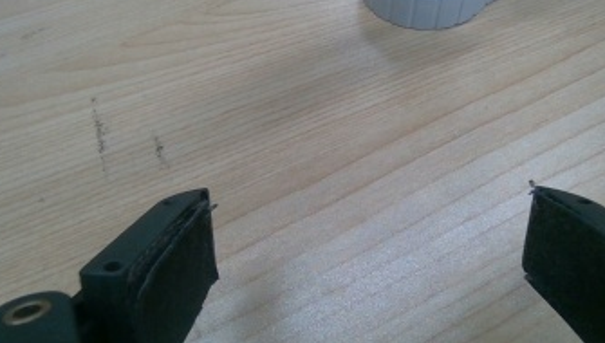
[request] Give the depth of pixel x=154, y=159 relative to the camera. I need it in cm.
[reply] Its depth is about 15.0 centimetres.
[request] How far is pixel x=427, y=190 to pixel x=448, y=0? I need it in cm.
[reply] roughly 8.2 centimetres
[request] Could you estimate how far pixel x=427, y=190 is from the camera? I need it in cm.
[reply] The depth is 13.2 centimetres.
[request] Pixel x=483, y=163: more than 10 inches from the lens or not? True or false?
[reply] False
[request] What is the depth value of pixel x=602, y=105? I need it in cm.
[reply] I'd estimate 14.1 centimetres.
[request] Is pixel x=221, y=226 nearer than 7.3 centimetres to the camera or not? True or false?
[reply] False
